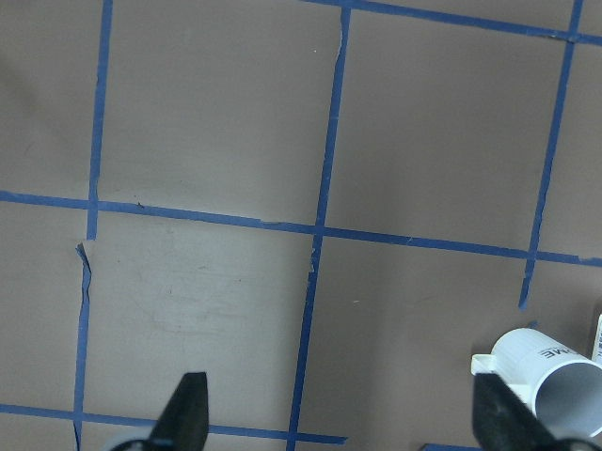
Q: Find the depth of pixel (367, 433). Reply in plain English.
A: About 0.500 m from the camera.
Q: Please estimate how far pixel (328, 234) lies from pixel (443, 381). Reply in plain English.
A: Straight line: 0.216 m.
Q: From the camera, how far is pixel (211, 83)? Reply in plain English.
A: Roughly 0.450 m from the viewpoint.
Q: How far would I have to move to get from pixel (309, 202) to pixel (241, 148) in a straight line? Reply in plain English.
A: Somewhere around 0.092 m.
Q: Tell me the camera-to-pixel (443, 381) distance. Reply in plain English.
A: That's 0.497 m.
